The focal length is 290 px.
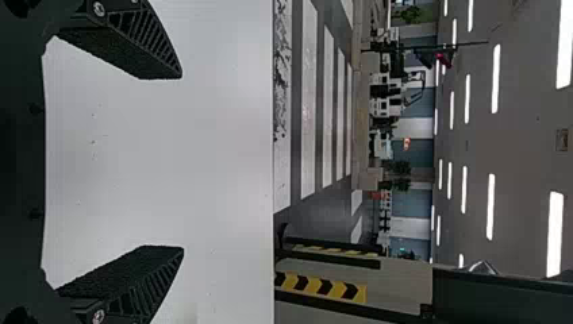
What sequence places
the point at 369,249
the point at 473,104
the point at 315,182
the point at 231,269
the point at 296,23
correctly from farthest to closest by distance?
the point at 473,104 > the point at 315,182 > the point at 296,23 > the point at 369,249 > the point at 231,269

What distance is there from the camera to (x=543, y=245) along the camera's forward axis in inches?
139.38

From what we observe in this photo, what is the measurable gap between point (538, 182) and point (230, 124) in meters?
4.616

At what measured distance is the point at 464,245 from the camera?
7.461 m

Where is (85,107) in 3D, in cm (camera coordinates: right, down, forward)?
(-17.5, -4.6, 24.9)

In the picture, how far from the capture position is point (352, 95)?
20.673ft

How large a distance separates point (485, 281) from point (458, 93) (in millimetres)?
8790

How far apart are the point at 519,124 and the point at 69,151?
5.472m

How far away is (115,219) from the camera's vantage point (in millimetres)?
278

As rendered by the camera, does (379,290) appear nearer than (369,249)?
Yes

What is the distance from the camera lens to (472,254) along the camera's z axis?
667.5 cm

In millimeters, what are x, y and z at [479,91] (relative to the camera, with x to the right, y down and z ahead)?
(4247, -1577, 6581)

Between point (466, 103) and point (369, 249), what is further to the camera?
point (466, 103)

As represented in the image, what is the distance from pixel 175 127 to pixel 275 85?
219.3cm

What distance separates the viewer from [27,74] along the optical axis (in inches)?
3.89

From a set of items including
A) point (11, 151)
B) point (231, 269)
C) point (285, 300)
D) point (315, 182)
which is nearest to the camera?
point (11, 151)

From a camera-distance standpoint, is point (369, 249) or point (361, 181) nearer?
point (369, 249)

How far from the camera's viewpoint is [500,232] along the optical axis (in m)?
5.001

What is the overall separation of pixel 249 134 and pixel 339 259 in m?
1.897

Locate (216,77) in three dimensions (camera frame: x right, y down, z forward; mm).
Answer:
(-108, -121, 425)

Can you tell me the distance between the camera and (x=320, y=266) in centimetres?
257.3

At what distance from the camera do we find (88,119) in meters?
0.251

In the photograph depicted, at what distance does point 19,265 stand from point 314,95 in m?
3.619
